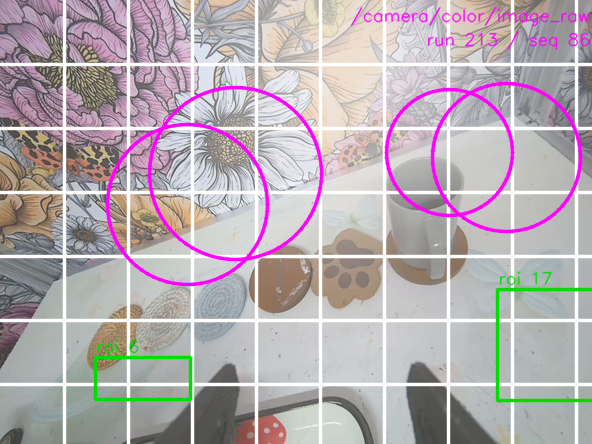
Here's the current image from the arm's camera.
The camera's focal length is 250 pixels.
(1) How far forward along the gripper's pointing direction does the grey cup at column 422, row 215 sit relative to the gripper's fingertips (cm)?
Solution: 17.5 centimeters ahead.
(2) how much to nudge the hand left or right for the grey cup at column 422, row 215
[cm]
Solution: Something like 10.6 centimeters to the right.
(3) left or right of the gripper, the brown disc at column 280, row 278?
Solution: Should be left.
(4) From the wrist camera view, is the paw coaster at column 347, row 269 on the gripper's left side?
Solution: No.
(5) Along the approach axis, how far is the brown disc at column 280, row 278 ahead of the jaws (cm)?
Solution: Around 27.1 centimeters to go.
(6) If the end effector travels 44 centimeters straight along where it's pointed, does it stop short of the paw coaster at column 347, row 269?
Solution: No.
